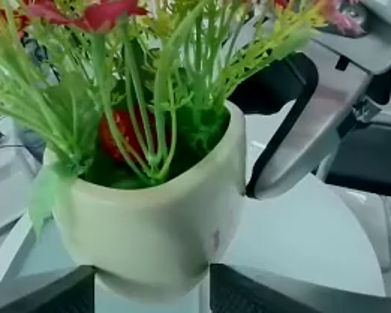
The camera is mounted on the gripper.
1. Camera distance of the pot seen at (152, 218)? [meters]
0.077
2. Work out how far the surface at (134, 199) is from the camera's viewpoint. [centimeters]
7.4
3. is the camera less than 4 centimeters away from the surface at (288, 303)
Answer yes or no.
no
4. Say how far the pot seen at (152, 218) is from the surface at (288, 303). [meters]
0.051
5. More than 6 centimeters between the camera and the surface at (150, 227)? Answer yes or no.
yes
